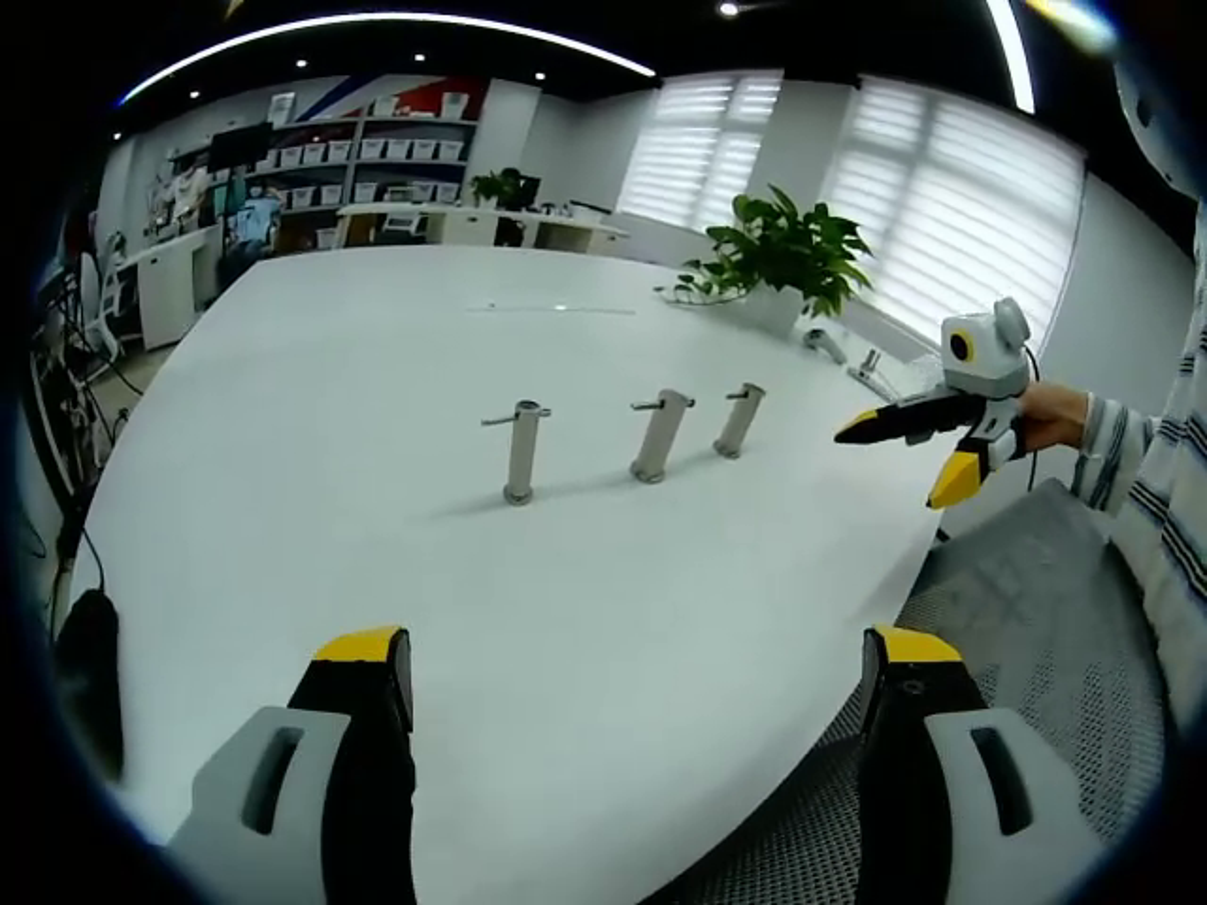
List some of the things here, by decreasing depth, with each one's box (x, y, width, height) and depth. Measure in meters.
white storage bin: [438, 141, 26, 21]; 3.386 m
white window blind: [619, 72, 162, 160]; 2.832 m
white desk: [336, 202, 292, 53]; 2.281 m
green potted plant: [671, 185, 200, 151]; 0.776 m
white desk: [87, 247, 864, 658]; 0.219 m

